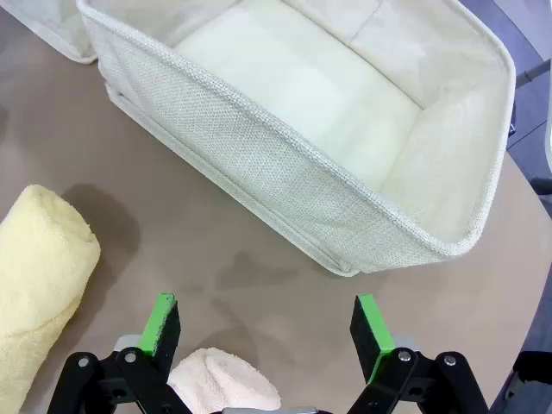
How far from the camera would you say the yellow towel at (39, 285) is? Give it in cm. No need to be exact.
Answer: About 15cm.
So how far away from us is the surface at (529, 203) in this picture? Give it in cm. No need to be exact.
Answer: About 33cm.
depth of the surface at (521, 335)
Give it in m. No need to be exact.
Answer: About 0.30m.
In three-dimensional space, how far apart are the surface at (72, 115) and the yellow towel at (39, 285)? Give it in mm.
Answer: About 156mm.
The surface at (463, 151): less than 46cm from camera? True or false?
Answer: True.
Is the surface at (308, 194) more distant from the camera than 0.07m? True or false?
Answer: True.
